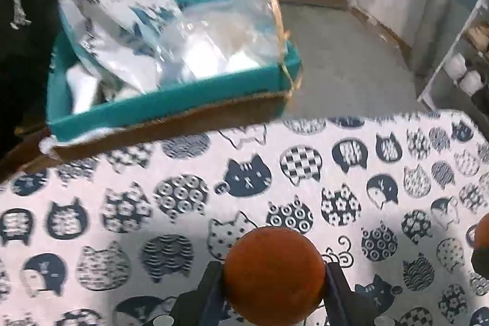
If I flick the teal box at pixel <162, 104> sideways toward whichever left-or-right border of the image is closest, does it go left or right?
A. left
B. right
A
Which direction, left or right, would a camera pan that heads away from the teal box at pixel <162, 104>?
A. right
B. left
A
